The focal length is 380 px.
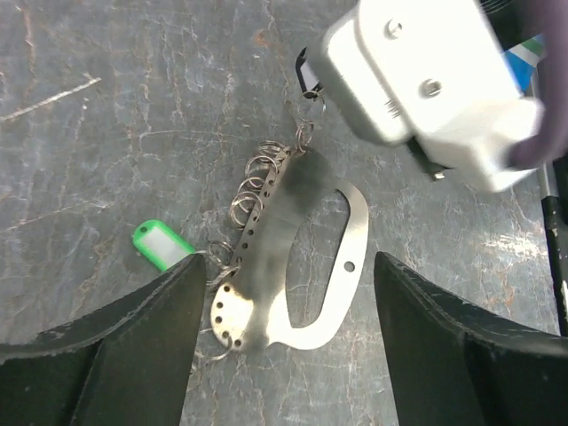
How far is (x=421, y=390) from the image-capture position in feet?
0.314

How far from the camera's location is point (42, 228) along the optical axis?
0.229m

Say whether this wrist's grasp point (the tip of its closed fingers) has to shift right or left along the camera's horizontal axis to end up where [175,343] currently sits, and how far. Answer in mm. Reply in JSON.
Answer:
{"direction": "left", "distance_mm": 33}

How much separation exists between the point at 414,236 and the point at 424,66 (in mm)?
192

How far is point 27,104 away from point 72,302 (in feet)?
0.463

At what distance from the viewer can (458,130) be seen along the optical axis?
0.109m

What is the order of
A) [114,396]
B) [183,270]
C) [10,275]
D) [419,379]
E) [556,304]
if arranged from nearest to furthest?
[114,396] < [419,379] < [183,270] < [10,275] < [556,304]

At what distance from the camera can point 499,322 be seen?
83mm

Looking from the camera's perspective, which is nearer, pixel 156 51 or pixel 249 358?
pixel 249 358

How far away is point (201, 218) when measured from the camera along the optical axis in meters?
0.252

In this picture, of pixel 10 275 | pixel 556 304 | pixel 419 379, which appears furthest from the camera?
pixel 556 304

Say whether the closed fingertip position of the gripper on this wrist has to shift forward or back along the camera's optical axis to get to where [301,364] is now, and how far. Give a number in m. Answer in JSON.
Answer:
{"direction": "forward", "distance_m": 0.078}

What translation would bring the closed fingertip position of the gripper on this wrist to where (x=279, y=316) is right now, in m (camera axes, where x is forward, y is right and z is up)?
(0.086, -0.005, -0.044)

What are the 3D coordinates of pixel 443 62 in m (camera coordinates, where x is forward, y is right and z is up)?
(0.106, 0.045, 0.042)

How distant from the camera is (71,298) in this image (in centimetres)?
21.7

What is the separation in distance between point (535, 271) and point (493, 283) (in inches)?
1.67

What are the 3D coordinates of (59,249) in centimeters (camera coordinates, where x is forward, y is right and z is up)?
(22.6, -13.1, -2.1)

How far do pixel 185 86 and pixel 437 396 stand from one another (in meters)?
0.272

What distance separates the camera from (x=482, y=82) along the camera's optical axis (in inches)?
4.27

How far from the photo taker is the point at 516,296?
0.276 metres

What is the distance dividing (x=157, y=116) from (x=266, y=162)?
8.5cm

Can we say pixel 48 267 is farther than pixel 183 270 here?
Yes

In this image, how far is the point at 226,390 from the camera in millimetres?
213

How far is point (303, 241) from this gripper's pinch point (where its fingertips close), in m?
0.111

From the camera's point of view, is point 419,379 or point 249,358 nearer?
point 419,379

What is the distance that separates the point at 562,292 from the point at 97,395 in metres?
0.331

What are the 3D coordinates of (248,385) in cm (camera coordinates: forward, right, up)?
(21.7, -2.0, -9.8)
